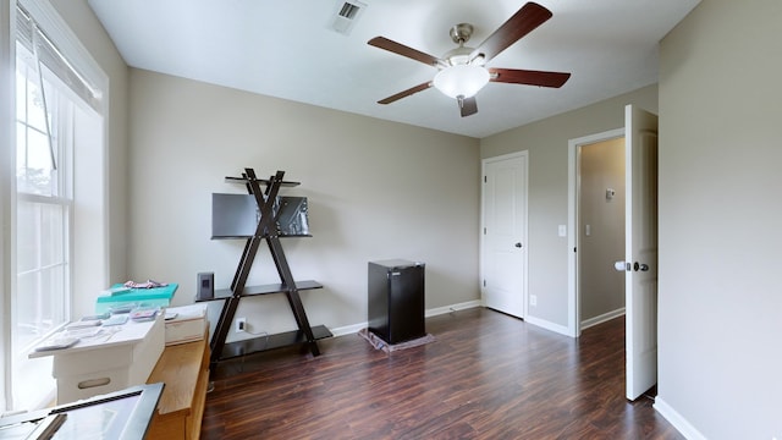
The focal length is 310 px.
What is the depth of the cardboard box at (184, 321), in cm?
202.1
